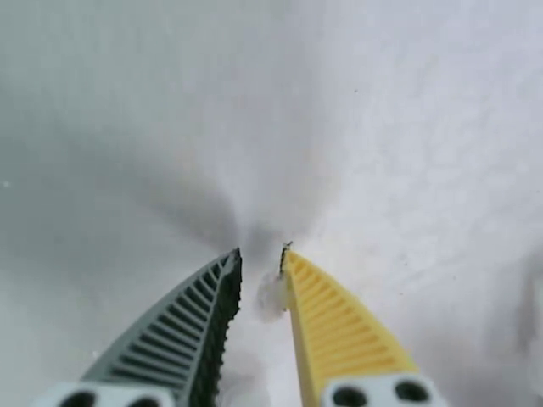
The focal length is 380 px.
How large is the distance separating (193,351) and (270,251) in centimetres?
6.3

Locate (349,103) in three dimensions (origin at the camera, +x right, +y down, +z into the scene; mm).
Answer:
(26, -34, 129)

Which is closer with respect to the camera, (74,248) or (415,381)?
(415,381)

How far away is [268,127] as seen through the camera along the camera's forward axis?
13.0 centimetres

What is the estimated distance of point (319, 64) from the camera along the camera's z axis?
0.407 feet

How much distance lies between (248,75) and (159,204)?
0.06m

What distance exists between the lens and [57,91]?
0.12 m

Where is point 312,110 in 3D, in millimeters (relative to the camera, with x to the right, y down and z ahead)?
(13, -32, 129)

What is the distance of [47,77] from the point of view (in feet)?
0.40

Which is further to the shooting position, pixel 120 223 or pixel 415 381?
pixel 120 223

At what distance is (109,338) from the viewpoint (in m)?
0.16

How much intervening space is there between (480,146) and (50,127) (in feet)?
0.48

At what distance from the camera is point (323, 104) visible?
0.423ft

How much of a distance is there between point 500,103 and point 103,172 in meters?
0.14

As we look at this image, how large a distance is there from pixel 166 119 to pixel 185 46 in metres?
0.02

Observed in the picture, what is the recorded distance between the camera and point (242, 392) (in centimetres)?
17.0

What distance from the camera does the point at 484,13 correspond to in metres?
0.12

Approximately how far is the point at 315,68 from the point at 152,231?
81 mm

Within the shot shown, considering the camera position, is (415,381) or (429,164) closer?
(415,381)

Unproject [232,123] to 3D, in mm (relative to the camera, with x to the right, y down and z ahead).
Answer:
(-13, -27, 129)

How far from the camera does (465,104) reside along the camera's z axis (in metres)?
0.13
